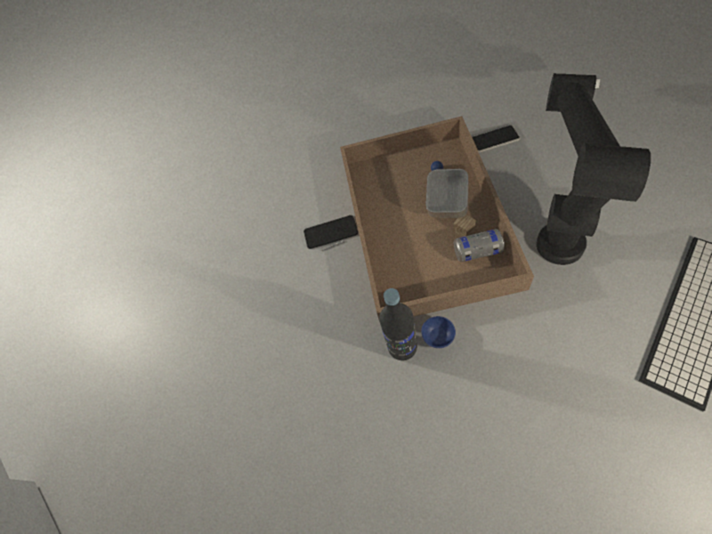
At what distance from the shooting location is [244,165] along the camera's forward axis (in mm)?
1570

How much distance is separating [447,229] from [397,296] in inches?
18.96

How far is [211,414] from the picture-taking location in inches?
44.87

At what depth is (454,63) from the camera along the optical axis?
1654mm

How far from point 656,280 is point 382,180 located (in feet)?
2.63

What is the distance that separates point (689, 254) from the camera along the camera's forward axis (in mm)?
1127

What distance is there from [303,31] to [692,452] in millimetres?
1947

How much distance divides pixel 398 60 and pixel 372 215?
0.74m

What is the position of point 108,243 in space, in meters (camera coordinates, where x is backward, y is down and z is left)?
(-1.491, -0.079, 0.830)

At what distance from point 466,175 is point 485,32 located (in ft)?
2.72

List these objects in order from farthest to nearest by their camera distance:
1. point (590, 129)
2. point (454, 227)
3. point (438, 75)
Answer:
1. point (438, 75)
2. point (454, 227)
3. point (590, 129)

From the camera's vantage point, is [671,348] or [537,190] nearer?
[671,348]

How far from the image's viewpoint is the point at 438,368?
1102mm

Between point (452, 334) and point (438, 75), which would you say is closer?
point (452, 334)

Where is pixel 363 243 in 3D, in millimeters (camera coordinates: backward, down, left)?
(-1233, -65, -21)

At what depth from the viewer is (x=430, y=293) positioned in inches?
47.40

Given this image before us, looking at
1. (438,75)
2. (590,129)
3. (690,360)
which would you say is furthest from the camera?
(438,75)

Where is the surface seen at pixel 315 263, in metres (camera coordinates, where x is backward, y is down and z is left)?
(-1.315, -0.009, 0.120)

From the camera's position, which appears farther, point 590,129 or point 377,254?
point 377,254

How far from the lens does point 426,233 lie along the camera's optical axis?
1300 mm

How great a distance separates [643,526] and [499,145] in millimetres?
1053

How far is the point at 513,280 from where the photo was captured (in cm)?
110.5

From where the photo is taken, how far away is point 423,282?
1.22 m
